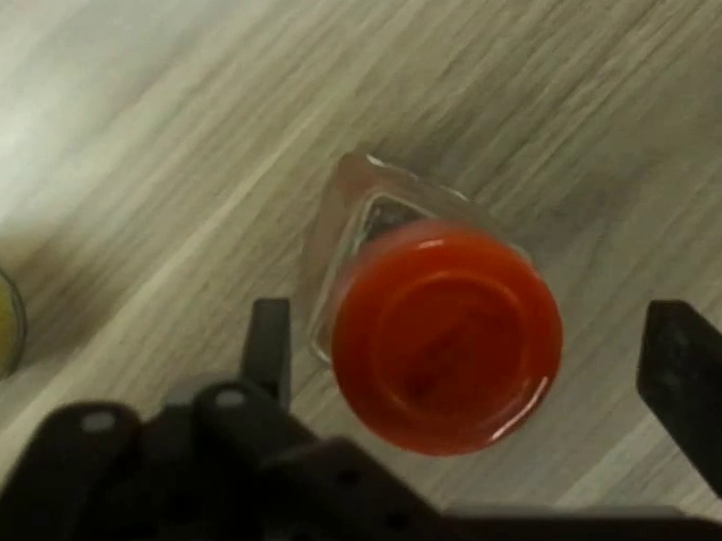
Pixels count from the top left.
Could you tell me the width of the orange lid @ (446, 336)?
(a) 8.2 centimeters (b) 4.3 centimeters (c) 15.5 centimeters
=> b
